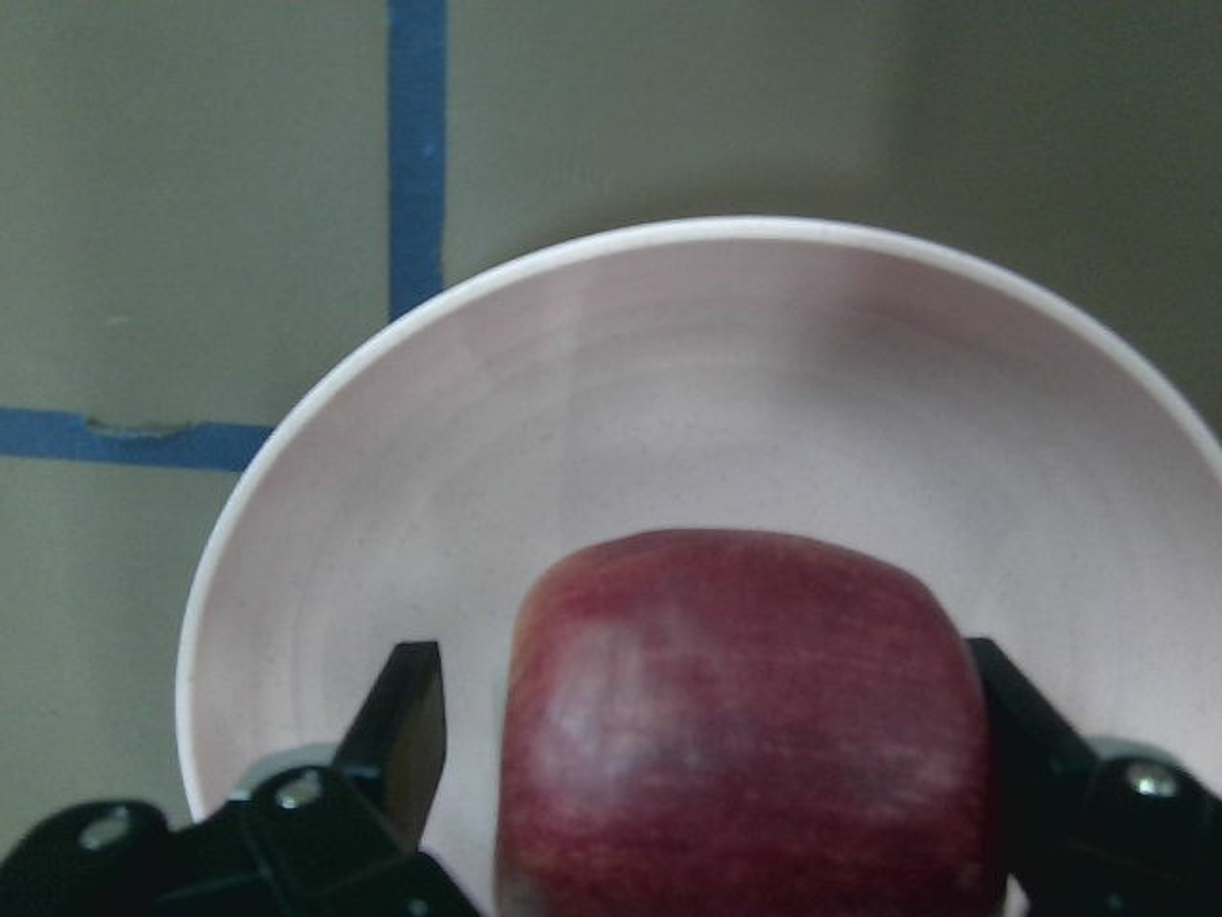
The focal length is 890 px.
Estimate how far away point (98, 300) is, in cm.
16.6
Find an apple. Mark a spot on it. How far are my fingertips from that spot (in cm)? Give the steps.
Where the fingertips would meet: pixel (691, 672), depth: about 15.9 cm
Apple: pixel (749, 726), depth: about 10.6 cm
Forward = object depth - fingertip depth = 10.6 - 15.9 = -5.3 cm
Right of the fingertips: about 0.3 cm
Down from the fingertips: about -0.6 cm
Straight-line distance = sqrt(forward^2 + right^2 + down^2) = sqrt((-5.3)^2 + 0.3^2 + (-0.6)^2) = 5.3 cm
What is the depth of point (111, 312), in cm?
16.6
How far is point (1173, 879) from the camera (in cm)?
8.3
